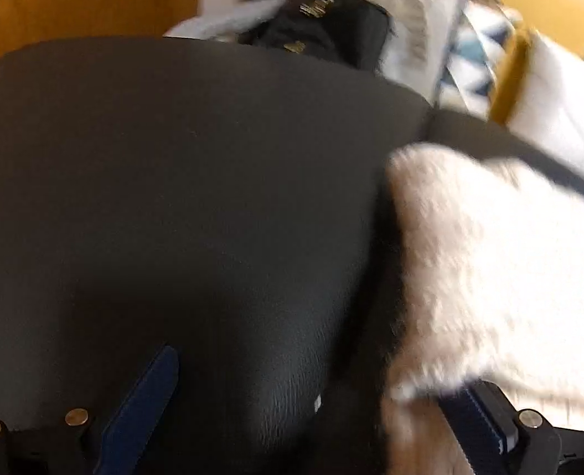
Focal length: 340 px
Depth-wise, which is further back, the point at 12,284 or the point at 483,98?
1: the point at 483,98
2: the point at 12,284
Answer: 1
depth of the point at 439,67
1: 95 cm
2: 36 cm
3: 154 cm
4: 59 cm
Answer: 4
From where the camera sits, does the point at 331,2 lie nearer than the point at 78,86?
1: Yes
2: No
Answer: 2
please estimate depth for the point at 32,70
1: 36 cm
2: 17 cm
Answer: 1
Distance of the point at 15,259 from the lens?
1: 5 cm
2: 15 cm
3: 9 cm
4: 3 cm
Answer: 2
